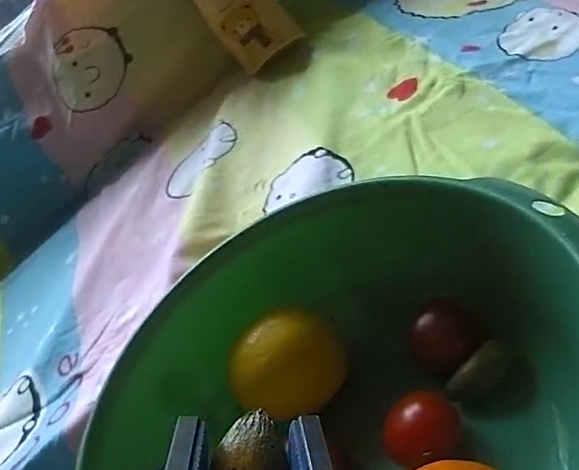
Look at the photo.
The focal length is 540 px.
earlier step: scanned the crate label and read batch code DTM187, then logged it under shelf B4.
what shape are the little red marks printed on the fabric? heart shaped
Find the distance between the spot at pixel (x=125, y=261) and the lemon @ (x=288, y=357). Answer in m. 0.232 metres
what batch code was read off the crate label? the batch code was DTM187.
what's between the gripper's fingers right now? there's a rough, pointed brownish-green thing between the fingers.
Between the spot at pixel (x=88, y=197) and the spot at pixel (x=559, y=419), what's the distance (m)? 0.502 metres
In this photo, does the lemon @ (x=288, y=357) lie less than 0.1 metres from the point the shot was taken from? no
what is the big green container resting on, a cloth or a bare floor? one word cloth
